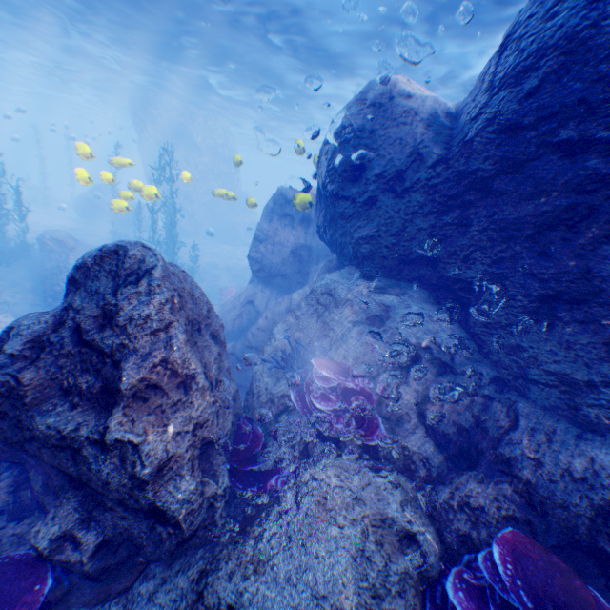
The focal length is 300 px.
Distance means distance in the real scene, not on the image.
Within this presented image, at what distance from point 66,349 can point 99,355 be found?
0.31 metres

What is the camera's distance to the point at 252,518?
3293mm

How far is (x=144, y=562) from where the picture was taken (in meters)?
3.30

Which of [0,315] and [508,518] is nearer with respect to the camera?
[508,518]

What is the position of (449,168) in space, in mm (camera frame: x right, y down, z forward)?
(2166, -2051, 4574)

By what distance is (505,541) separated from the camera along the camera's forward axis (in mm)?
2812

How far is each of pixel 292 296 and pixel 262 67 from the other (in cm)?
1668

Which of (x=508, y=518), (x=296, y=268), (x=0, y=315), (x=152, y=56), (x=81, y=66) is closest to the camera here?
(x=508, y=518)

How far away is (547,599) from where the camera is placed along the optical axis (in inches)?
93.7

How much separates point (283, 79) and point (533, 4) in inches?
738

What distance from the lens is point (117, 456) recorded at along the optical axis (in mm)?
2883

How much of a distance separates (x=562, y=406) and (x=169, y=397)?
15.2ft

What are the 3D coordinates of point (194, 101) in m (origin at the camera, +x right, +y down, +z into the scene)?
(-10.21, -18.88, 28.30)

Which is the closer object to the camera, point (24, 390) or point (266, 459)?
point (24, 390)

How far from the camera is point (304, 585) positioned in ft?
7.77

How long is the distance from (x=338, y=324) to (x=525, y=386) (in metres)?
2.90

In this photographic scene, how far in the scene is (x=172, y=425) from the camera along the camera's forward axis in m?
3.21

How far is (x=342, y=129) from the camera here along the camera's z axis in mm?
5980

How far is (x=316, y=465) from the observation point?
341 centimetres

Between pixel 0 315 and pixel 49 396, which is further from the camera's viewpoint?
pixel 0 315

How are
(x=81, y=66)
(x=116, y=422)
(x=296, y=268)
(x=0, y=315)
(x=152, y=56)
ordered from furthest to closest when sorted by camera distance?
(x=81, y=66) > (x=152, y=56) > (x=0, y=315) > (x=296, y=268) > (x=116, y=422)

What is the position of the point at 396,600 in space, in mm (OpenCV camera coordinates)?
(742, 2413, 2486)

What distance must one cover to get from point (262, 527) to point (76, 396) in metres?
2.23
